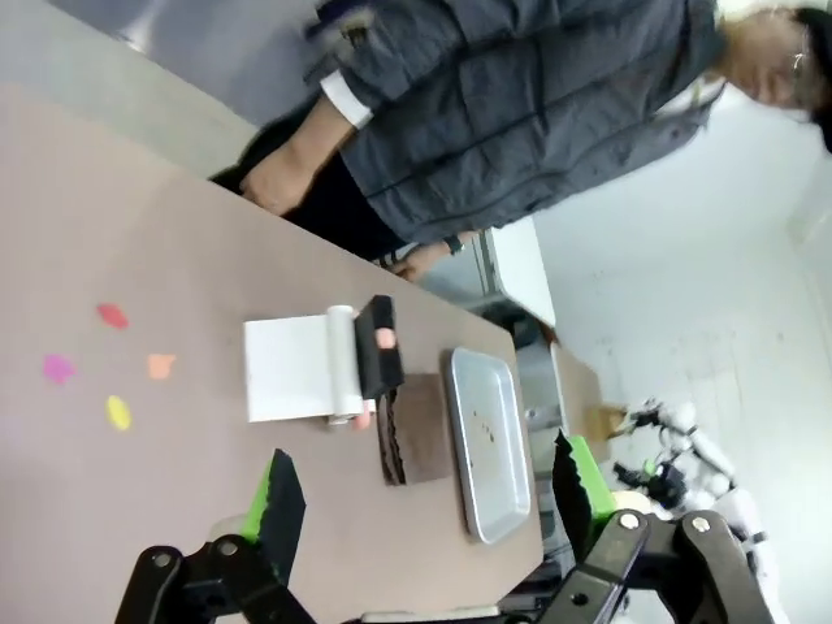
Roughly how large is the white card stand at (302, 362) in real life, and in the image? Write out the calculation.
True size ≈ 10.0 cm
Opposite edges: (299, 317), (306, 416)
Size in the image = √((306 - 299)² + (416 - 317)²) = 99 px
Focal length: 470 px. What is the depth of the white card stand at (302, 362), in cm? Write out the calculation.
Distance = focal length · true size / size in the image = 470 · 10.0 / 99 = 47.5 cm
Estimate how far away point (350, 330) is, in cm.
45.5
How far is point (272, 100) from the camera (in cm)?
192.6
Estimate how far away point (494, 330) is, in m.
1.12
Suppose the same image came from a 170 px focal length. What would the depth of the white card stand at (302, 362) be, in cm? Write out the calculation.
Distance = focal length · true size / size in the image = 170 · 10.0 / 99 = 17.2 cm
